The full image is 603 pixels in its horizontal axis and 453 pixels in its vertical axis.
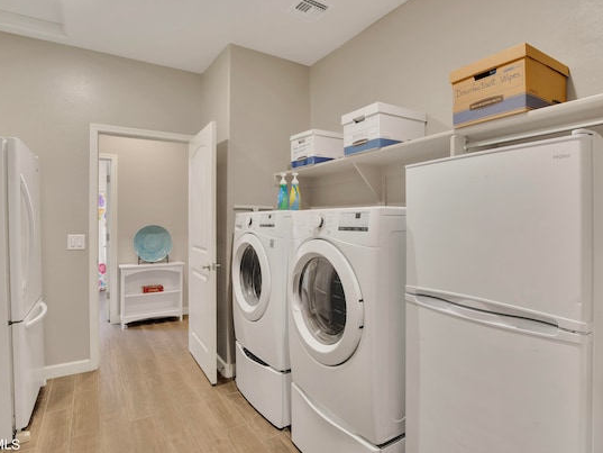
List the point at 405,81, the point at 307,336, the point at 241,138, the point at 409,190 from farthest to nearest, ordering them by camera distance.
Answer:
the point at 241,138 > the point at 405,81 > the point at 307,336 > the point at 409,190

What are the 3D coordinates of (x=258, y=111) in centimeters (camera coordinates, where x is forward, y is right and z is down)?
(290, -35, -94)

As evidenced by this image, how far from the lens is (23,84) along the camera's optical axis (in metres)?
2.63

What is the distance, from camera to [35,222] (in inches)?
89.1

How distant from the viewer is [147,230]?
14.4ft

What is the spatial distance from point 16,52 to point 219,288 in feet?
7.64

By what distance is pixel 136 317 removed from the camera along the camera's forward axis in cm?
415

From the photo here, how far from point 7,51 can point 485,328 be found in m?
3.50

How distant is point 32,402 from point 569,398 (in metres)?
2.75

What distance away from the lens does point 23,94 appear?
103 inches

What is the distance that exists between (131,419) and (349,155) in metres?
2.13

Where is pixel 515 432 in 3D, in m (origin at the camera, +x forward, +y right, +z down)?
(1.04, 0.63, 0.60)

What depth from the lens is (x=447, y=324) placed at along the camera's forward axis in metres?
1.24

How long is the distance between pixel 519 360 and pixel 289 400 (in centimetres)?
143

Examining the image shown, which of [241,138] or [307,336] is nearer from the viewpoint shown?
[307,336]

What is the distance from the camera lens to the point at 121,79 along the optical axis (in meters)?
2.98

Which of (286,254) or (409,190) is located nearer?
(409,190)

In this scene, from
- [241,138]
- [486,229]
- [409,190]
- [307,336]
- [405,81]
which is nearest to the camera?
[486,229]

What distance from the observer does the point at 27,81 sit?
264 cm

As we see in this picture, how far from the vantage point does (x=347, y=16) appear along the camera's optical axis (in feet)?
7.81

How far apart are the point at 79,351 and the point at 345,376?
2.39m

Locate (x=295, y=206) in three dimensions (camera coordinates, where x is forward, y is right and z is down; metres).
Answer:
(2.52, -0.04, -0.14)
